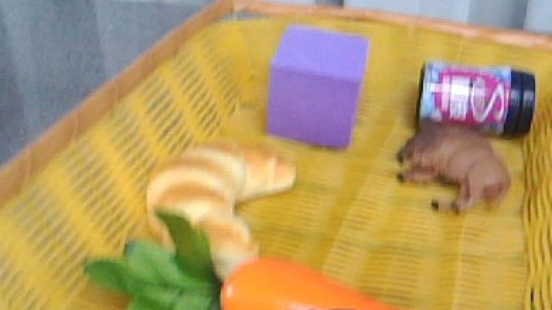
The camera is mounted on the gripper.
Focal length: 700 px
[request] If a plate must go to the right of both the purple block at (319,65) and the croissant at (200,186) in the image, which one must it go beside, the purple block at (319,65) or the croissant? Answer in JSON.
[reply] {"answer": "the purple block"}
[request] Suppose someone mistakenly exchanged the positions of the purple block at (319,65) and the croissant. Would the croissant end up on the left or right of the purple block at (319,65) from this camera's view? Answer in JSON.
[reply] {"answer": "right"}
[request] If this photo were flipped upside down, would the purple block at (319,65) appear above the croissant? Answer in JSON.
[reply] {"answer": "no"}
